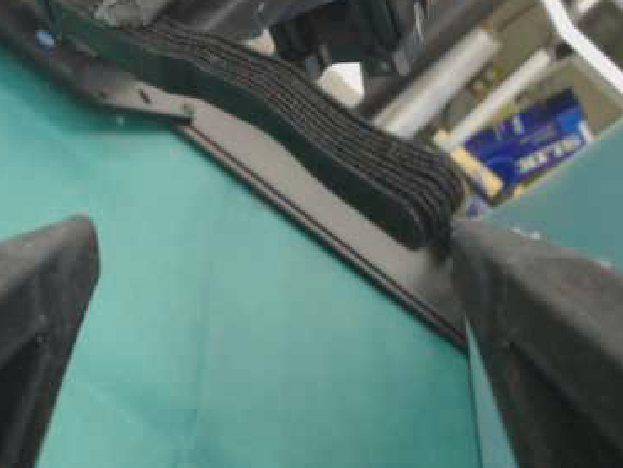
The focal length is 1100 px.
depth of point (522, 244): 5.5in
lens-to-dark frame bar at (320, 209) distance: 30.3in
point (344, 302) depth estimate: 28.4in
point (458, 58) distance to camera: 121.2in
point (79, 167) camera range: 23.4in
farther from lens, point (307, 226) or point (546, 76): point (546, 76)
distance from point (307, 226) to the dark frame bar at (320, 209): 1.3in
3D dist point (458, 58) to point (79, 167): 101.7in
